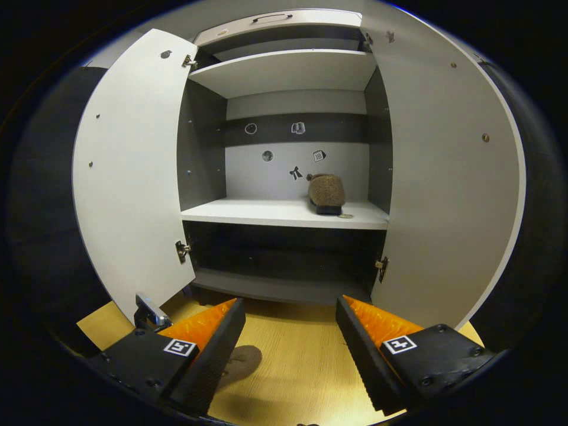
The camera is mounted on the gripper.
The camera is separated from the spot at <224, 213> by 43.2 centimeters.
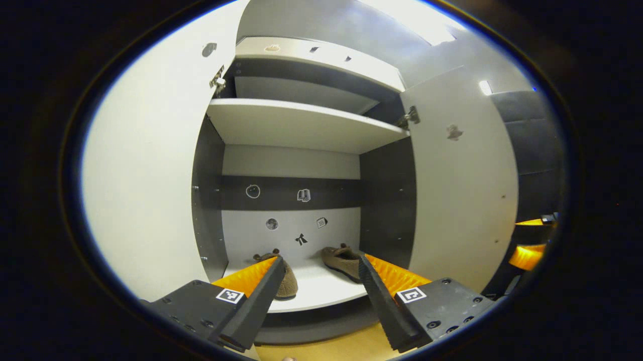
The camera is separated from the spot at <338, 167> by 58.1 centimeters.
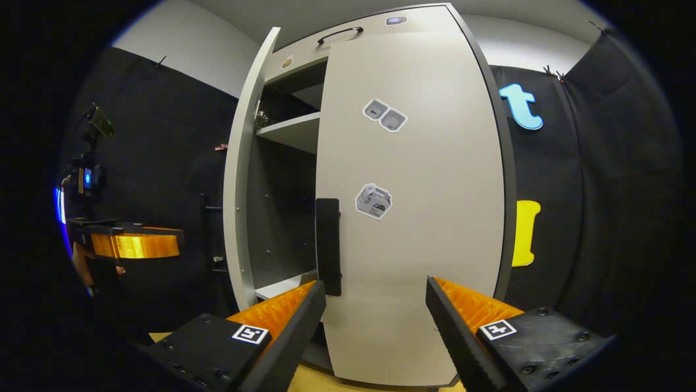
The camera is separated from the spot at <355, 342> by 21.4 centimeters.
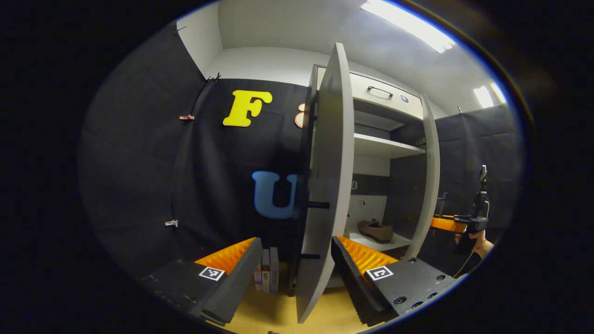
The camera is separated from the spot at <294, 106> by 98.7 centimeters.
